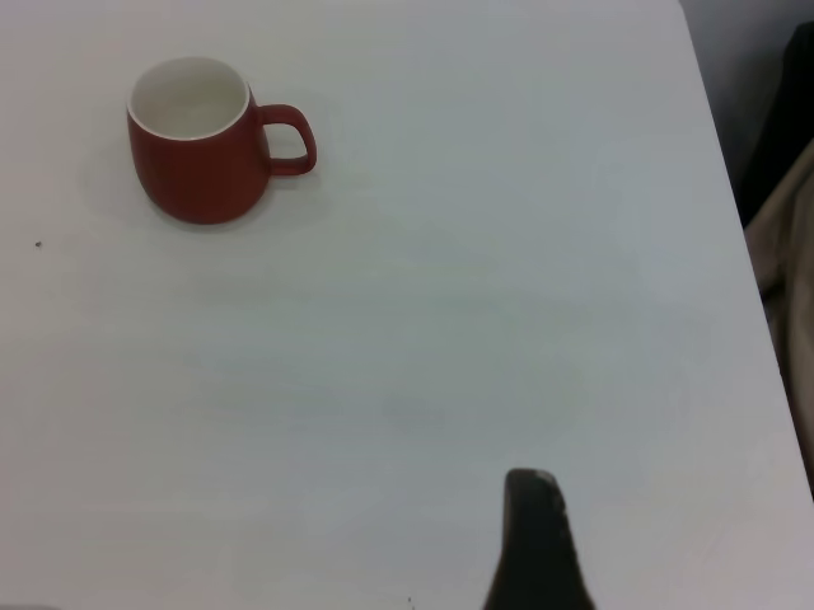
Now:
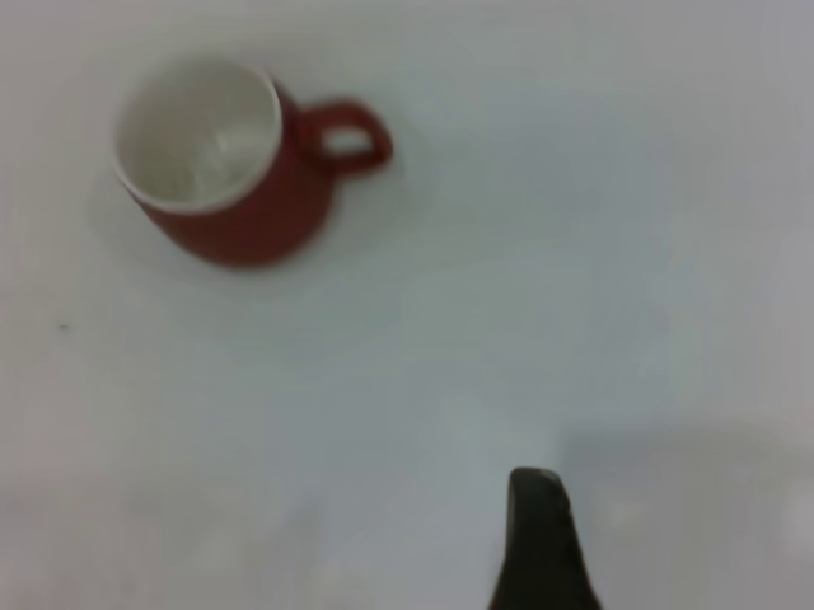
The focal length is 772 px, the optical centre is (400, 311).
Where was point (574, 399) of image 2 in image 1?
[405, 332]
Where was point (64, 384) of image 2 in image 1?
[24, 282]
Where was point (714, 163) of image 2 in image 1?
[512, 212]
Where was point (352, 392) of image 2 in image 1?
[249, 311]
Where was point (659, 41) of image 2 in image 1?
[486, 144]
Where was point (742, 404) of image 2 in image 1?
[514, 346]
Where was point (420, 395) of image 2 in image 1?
[298, 319]
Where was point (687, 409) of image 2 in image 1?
[478, 345]
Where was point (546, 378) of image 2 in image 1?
[388, 317]
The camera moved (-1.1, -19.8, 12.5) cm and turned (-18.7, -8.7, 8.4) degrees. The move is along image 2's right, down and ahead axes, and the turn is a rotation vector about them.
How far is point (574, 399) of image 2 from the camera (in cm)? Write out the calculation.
Match in image 1: (405, 332)
Lens distortion: small
Without the rotation = (405, 332) rotated by (18.7, 8.7, -8.4) degrees = (511, 62)
Disparity in y = 62 - 399 = -337 px
Pixels from centre = 62 - 311 = -249 px
Depth = (focal length × move down - pixels from centre × move ahead) / disparity = (772 × (-19.8) - (-249) × 12.5) / (-337) = (-15285.6 - (-3112.5)) / (-337) = -12173.1 / (-337) = 36.1 cm
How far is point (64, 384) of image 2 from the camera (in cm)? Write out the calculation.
Match in image 1: (24, 282)
Lens distortion: small
Without the rotation = (24, 282) rotated by (18.7, 8.7, -8.4) degrees = (126, 76)
Disparity in y = 76 - 384 = -308 px
Pixels from centre = 76 - 311 = -235 px
Depth = (focal length × move down - pixels from centre × move ahead) / disparity = (772 × (-19.8) - (-235) × 12.5) / (-308) = (-15285.6 - (-2937.5)) / (-308) = -12348.1 / (-308) = 40.1 cm
